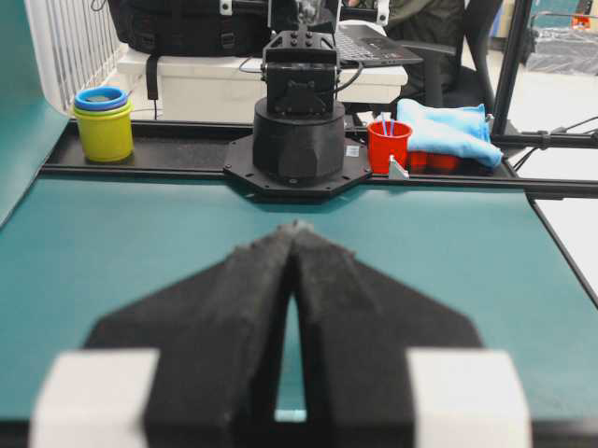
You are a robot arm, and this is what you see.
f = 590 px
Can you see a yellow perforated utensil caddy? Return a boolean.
false
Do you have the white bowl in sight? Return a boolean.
false
